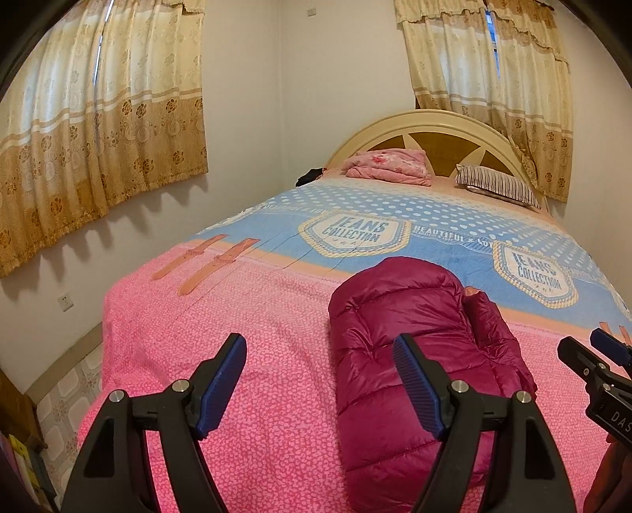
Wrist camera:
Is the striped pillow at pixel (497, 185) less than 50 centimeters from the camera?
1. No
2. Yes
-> 1
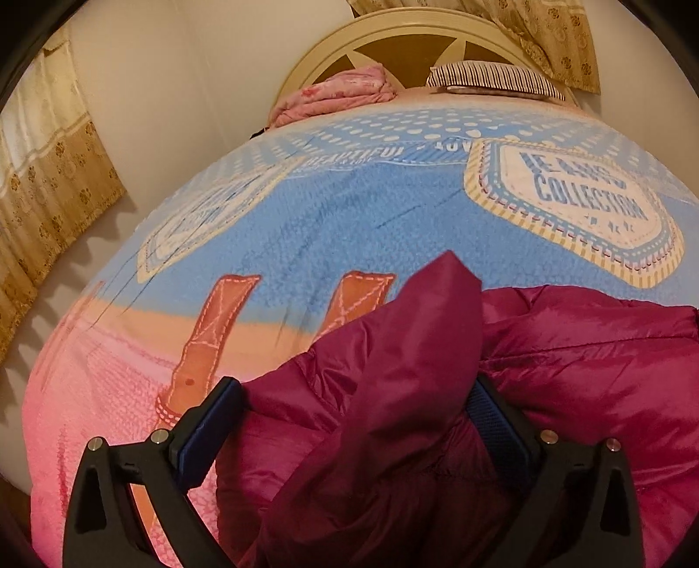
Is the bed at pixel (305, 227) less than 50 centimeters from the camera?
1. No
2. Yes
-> 2
